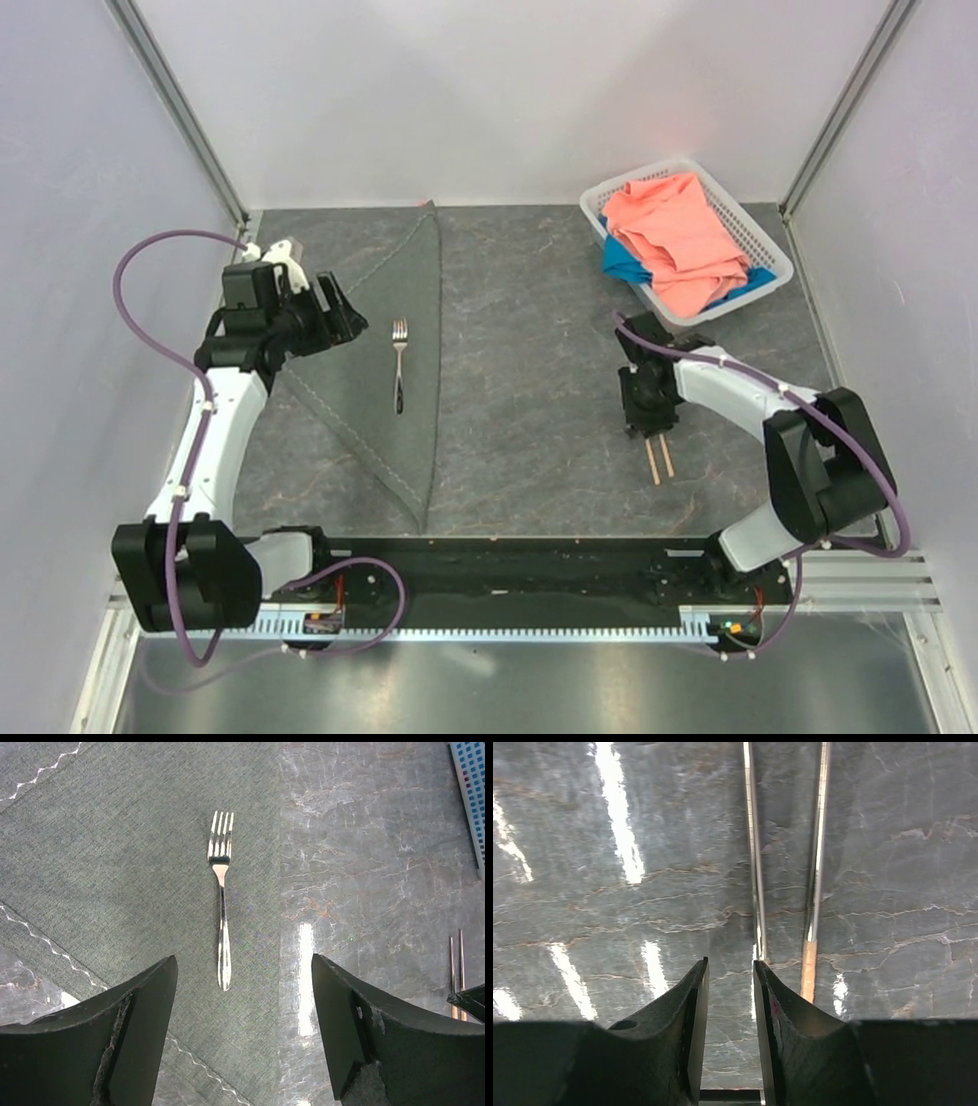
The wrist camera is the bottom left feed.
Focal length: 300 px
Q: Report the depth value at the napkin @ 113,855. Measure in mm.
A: 288 millimetres.
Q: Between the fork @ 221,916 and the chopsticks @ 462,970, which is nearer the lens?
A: The fork.
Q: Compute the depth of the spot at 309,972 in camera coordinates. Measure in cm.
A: 39 centimetres.
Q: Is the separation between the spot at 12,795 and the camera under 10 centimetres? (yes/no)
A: No.
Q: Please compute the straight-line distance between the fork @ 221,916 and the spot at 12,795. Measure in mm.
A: 217 millimetres.
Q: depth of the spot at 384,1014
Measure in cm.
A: 8 centimetres.
